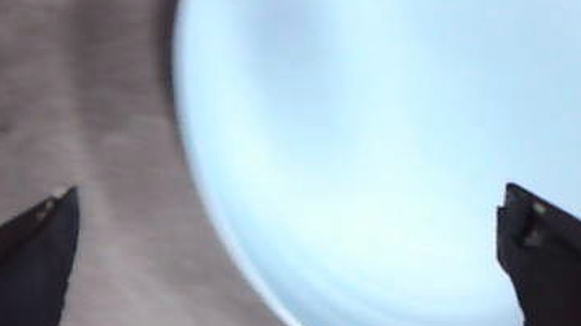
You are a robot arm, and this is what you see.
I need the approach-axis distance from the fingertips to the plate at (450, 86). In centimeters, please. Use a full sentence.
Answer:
The forward offset of the plate at (450, 86) from the gripper's fingertips along the gripper's pointing direction is 13.7 centimeters.
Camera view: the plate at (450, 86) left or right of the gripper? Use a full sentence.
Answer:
In this image, the plate at (450, 86) sits on the gripper's right.
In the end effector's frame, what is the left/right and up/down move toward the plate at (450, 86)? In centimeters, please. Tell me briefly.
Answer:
It's 5.9 centimeters to the right and 3.2 centimeters down.
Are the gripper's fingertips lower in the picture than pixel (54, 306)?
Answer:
No.
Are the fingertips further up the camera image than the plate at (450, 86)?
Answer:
No.
